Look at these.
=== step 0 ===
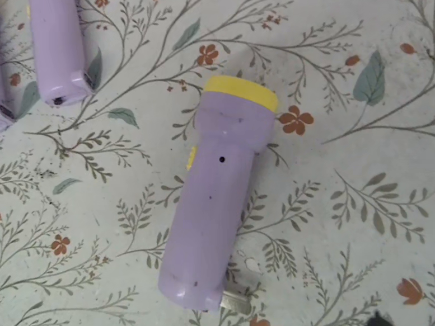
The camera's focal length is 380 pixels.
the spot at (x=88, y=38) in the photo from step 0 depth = 29.0 cm
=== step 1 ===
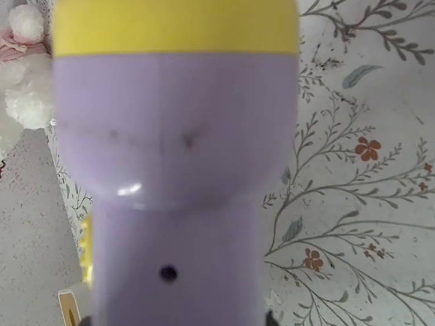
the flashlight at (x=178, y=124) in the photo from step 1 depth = 6.0 cm
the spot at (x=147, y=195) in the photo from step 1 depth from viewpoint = 6.3 cm
